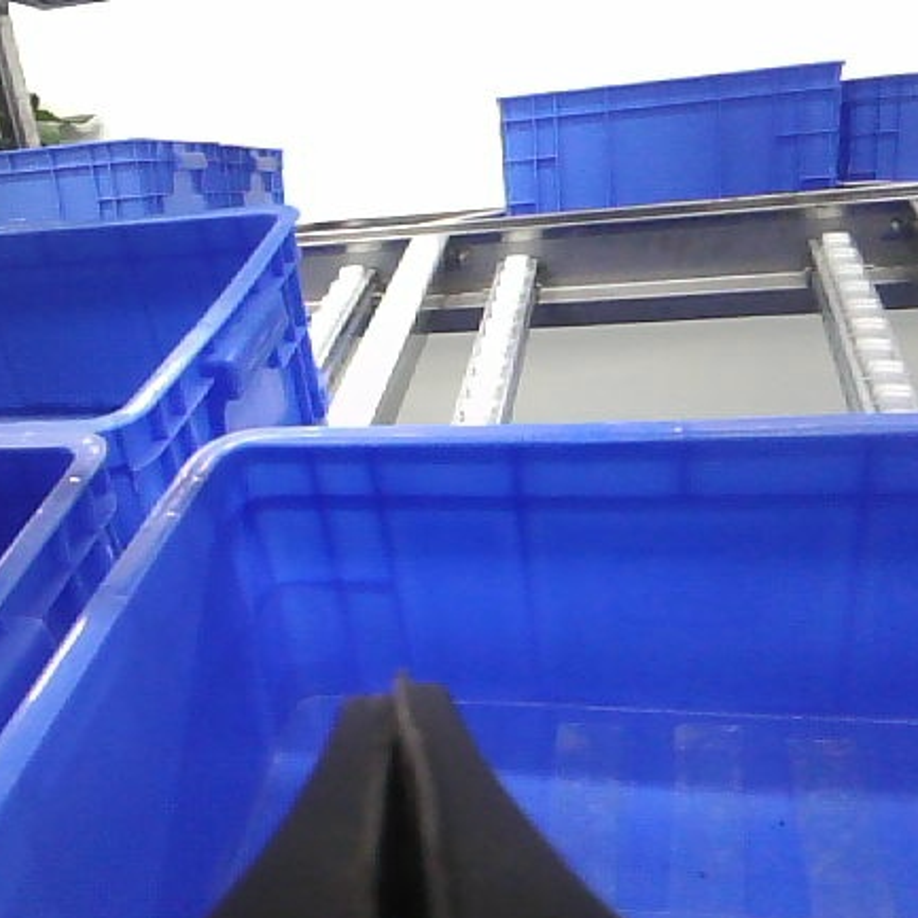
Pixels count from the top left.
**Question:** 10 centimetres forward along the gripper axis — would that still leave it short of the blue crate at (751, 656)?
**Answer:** Yes

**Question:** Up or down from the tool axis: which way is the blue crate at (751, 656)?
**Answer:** Down

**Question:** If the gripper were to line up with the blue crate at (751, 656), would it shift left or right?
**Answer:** right

